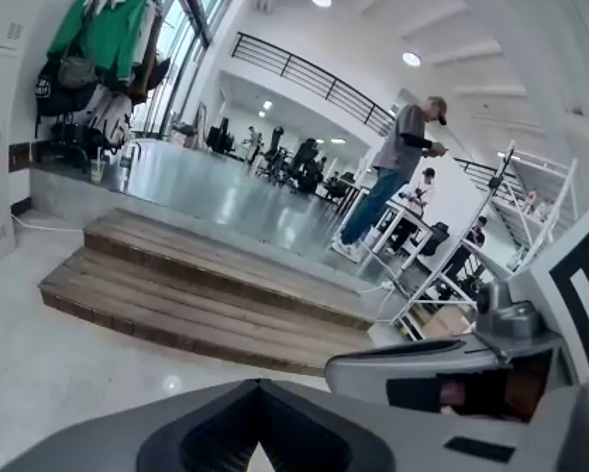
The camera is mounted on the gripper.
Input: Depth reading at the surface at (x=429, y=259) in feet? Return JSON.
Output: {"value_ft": 16.3}
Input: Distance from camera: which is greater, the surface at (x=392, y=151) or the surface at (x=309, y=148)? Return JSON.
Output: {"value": "surface at (x=309, y=148)"}
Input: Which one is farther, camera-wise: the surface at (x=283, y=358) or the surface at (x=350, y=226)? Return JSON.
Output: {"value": "surface at (x=350, y=226)"}
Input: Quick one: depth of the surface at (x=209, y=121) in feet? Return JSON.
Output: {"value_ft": 19.2}
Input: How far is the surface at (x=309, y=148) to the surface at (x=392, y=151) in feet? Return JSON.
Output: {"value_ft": 8.9}
